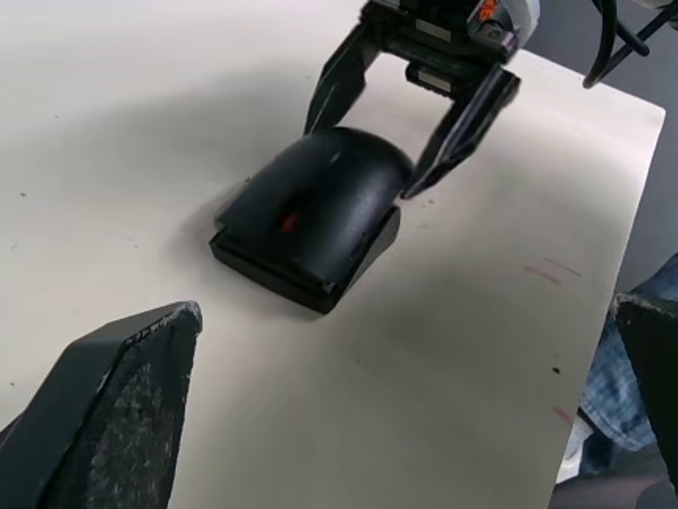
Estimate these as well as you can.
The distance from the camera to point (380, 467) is 19.2 cm.
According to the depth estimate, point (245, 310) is 23.6 cm from the camera.
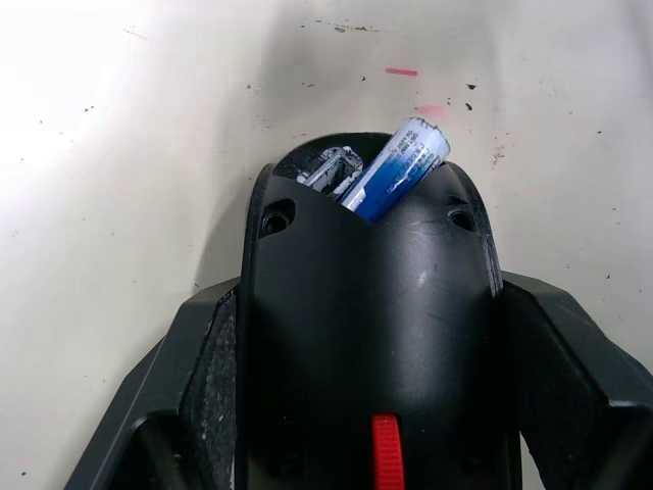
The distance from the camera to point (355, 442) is 7.0 cm.
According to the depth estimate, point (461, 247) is 8.7 cm from the camera.
